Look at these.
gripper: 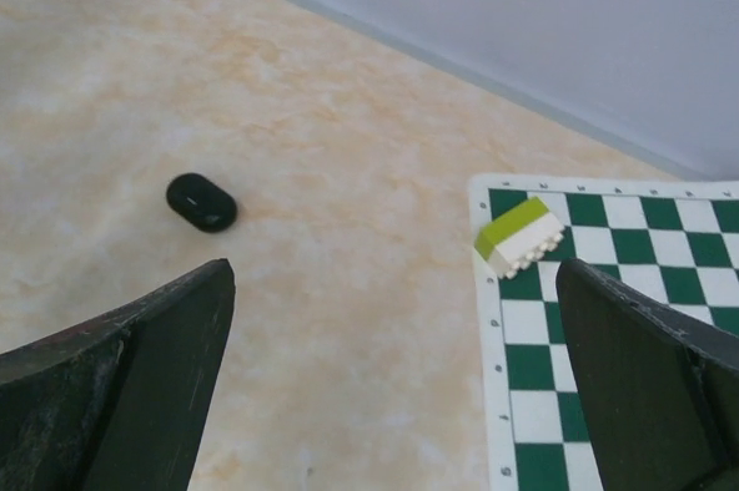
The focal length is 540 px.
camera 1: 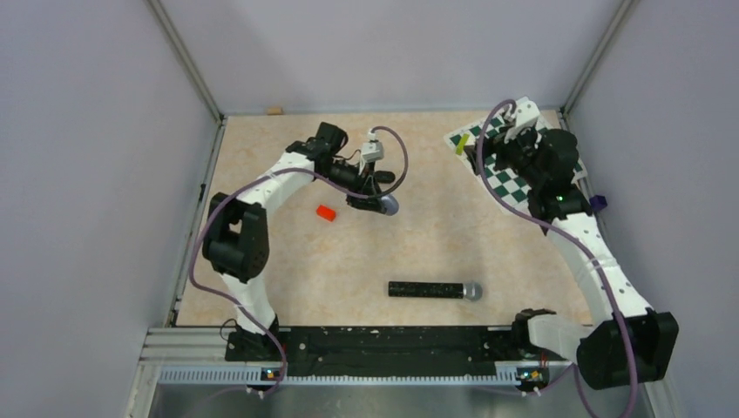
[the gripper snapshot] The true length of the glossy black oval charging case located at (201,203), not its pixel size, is 2.6 inches.
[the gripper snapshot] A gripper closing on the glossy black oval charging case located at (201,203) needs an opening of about 1.5 inches.
